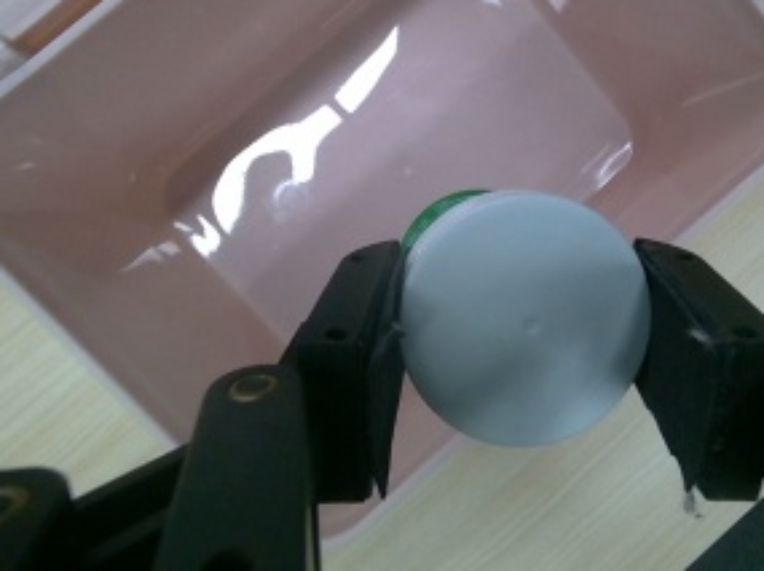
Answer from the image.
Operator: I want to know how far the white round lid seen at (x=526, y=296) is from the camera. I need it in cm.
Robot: I'd estimate 9.0 centimeters.
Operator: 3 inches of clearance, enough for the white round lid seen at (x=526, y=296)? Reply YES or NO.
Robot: YES
